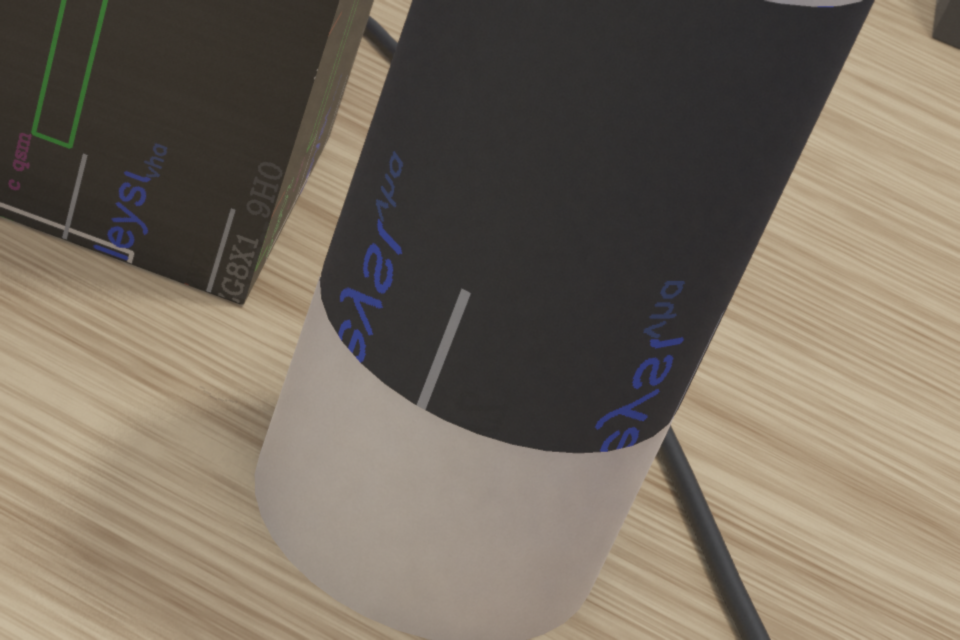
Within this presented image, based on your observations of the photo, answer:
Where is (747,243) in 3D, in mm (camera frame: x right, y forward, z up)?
(38, 274, 11)

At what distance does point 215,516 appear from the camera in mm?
307

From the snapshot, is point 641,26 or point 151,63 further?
point 151,63

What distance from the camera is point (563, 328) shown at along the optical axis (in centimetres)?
26.8

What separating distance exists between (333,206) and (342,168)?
1.7cm

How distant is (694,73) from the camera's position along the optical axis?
0.246 meters

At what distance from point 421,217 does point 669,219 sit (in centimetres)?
3.5

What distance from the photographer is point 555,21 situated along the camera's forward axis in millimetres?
246

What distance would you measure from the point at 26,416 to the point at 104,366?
0.069 ft

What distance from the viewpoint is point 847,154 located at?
1.643ft

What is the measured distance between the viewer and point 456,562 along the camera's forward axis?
0.955ft

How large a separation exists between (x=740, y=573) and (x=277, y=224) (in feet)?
0.354

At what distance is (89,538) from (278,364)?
62mm

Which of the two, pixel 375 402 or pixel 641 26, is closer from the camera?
pixel 641 26

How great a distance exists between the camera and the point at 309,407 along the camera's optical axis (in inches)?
11.63

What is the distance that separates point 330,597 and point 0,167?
10.7cm

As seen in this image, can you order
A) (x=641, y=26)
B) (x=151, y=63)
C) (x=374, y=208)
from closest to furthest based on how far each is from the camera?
1. (x=641, y=26)
2. (x=374, y=208)
3. (x=151, y=63)

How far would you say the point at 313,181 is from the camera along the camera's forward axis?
40.2 centimetres

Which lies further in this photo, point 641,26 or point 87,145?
point 87,145

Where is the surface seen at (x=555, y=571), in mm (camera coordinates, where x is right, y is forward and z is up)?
(12, 299, -39)

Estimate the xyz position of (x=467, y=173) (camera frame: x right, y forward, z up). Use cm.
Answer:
(-0.2, 26.1, 2.0)

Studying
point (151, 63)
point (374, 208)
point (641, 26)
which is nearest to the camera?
point (641, 26)

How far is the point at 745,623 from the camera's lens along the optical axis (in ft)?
1.060
